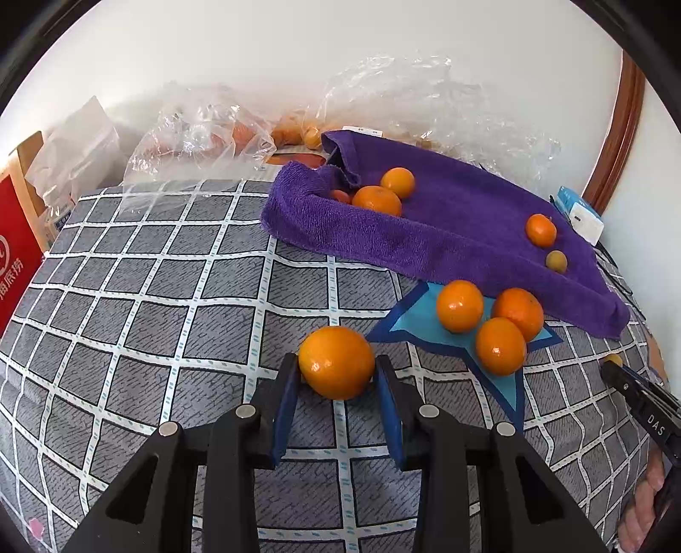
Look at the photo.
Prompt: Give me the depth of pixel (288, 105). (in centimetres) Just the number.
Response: 33.8

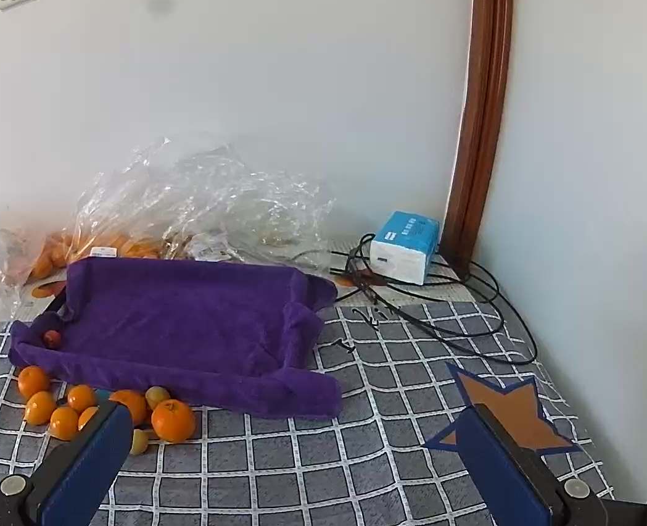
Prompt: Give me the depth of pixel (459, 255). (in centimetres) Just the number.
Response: 72.0

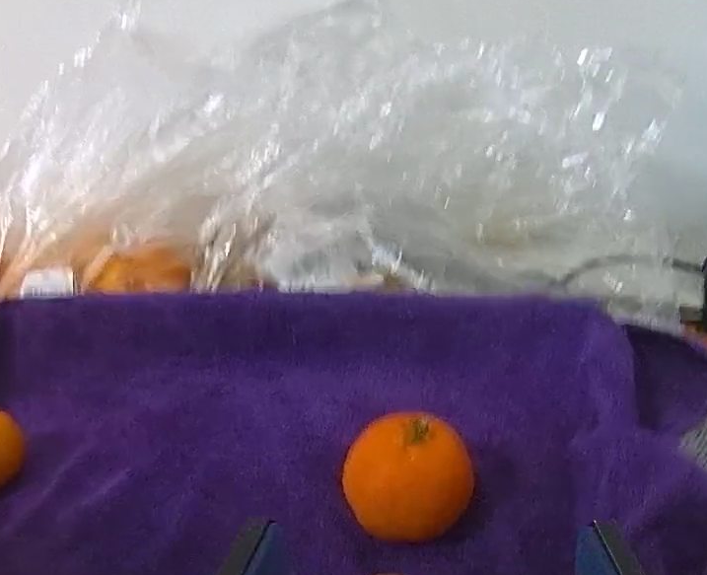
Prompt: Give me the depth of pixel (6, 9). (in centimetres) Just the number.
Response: 36.5

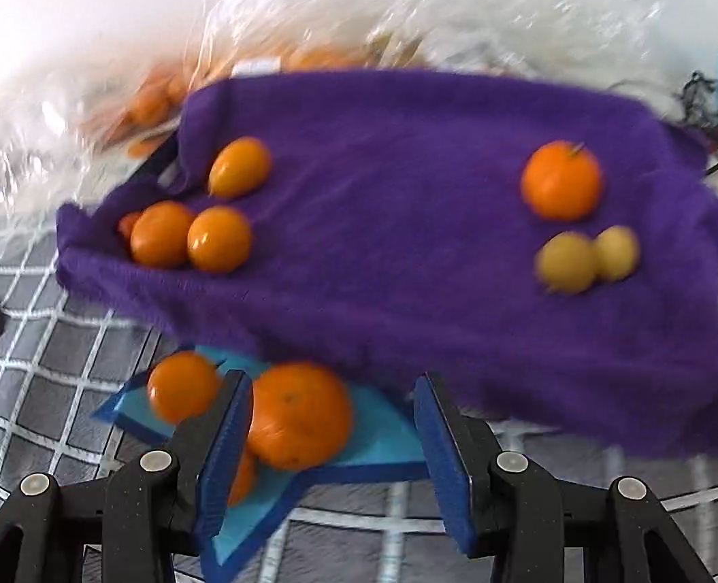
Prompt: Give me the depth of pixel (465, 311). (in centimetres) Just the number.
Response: 18.0

